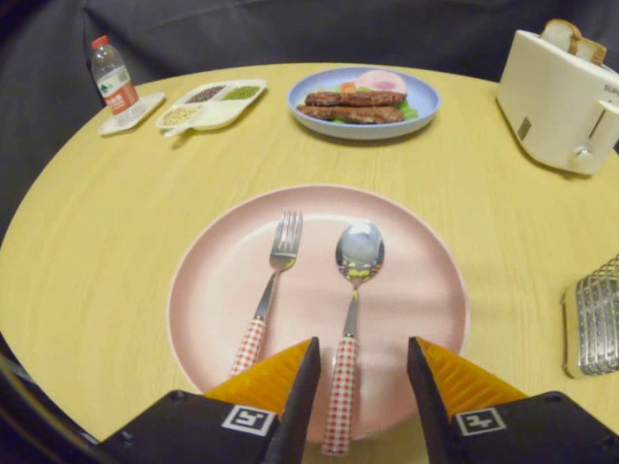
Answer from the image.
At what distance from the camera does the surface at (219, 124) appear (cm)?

33

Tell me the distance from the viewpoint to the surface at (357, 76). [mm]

381

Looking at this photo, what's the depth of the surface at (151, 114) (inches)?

17

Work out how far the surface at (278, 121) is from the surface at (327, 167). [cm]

13

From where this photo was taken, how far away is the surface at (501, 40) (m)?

0.38

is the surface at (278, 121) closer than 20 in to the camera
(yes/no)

yes

